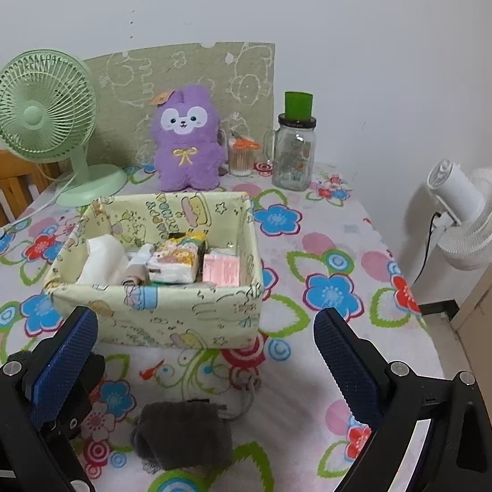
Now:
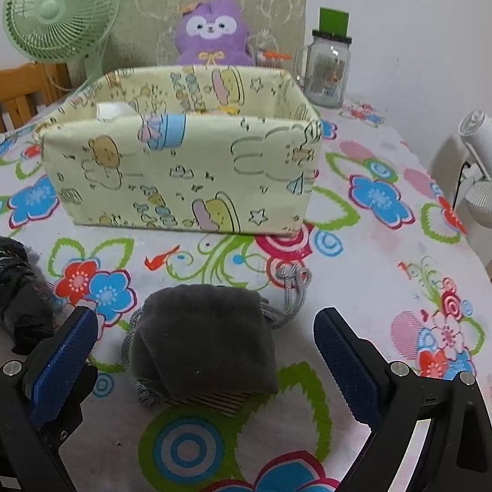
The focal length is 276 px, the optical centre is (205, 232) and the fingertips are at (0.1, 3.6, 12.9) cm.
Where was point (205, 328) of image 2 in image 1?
[181, 430]
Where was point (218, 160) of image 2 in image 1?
[184, 314]
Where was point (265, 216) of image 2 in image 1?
[225, 340]
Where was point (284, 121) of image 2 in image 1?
[230, 289]
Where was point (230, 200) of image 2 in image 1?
[197, 333]
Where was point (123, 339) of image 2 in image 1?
[130, 431]
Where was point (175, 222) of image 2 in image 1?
[159, 344]
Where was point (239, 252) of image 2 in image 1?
[208, 363]
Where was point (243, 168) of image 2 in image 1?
[203, 317]
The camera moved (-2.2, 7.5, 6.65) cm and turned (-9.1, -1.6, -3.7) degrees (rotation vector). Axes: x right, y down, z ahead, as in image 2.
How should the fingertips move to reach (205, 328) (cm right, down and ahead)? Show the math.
Match in image 1: (181, 430)
Lens distortion: too large to triangulate
Estimated depth ≈ 12.7 cm
Right of the camera ≈ 0.0 cm
Down from the camera ≈ 4.6 cm
Offset = (right, down, depth) - fingertips = (0.0, 4.6, 12.7) - (0.1, 3.6, 12.9) = (-0.1, 1.0, -0.2) cm
Would closing now pinch that exact spot? yes
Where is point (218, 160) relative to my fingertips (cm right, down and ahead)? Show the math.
Match in image 1: (184, 314)
Lens distortion: small
Without the rotation = (184, 314) rotated by (9.1, 1.6, 3.7) degrees = (189, 267)
Disparity in y = 267 - 160 = 107 px
Pixels from centre = 267 - 232 = 35 px
Depth = (focal length * move down - pixels from centre * move ahead) / disparity = (276 * 7.5 - 35 * 6.65) / 107 = (2070 - 232.75) / 107 = 1837.25 / 107 = 17.2 cm
Right of the camera = (x - centre x) * depth / focal length = (218 - 205) * 17.2 / 276 = 0.8 cm
Down from the camera = (y - centre y) * depth / focal length = (160 - 232) * 17.2 / 276 = -4.5 cm
Offset = (right, down, depth) - fingertips = (0.8, -4.5, 17.2) - (0.1, 3.6, 12.9) = (0.7, -8.1, 4.3) cm
Would closing now pinch that exact spot? no
